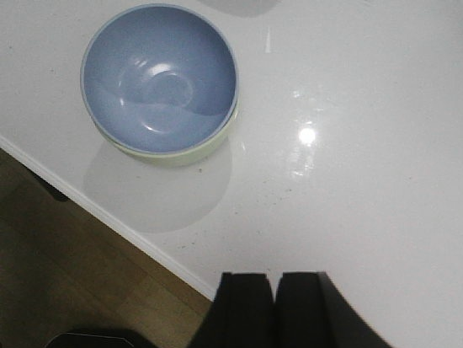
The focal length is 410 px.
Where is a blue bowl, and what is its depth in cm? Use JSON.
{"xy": [160, 76], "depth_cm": 42.2}
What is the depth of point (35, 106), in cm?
43.4
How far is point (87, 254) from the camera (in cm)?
110.1
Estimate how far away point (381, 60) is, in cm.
47.6
